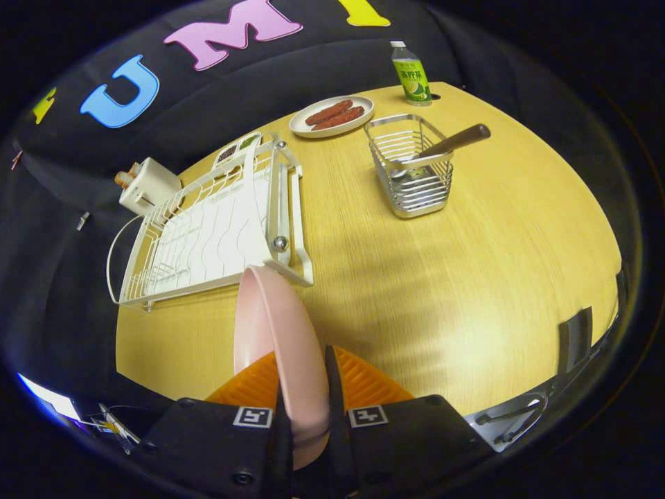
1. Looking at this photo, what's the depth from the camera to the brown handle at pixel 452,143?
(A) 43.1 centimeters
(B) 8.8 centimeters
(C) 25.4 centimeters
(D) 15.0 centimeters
(D)
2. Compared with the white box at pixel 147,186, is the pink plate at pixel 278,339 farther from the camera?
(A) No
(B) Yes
(A)
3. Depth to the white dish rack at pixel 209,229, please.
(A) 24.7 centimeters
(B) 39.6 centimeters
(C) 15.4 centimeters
(B)
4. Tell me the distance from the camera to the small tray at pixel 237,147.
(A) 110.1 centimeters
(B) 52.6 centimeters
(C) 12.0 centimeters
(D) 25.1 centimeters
(B)
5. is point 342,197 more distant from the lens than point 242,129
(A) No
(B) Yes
(A)
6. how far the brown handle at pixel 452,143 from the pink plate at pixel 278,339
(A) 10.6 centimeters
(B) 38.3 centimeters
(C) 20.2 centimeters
(C)
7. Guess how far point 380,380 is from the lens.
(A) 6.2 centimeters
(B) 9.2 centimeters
(B)
